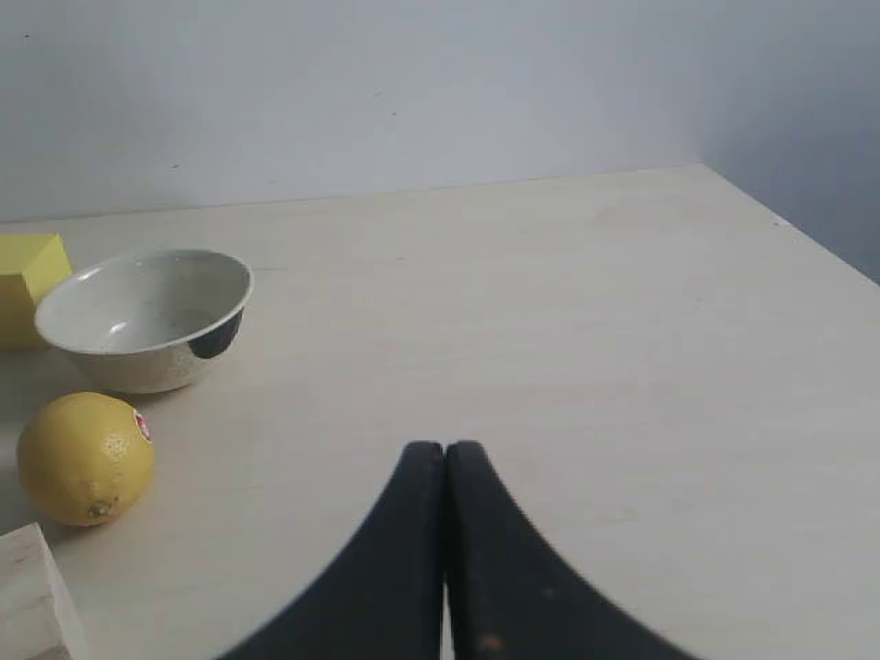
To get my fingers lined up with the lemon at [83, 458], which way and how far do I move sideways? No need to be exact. It's 16 cm left.
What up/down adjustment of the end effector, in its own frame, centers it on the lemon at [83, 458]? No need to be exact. Go 10 cm down.
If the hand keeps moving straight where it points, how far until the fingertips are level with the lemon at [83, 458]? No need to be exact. Roughly 17 cm.
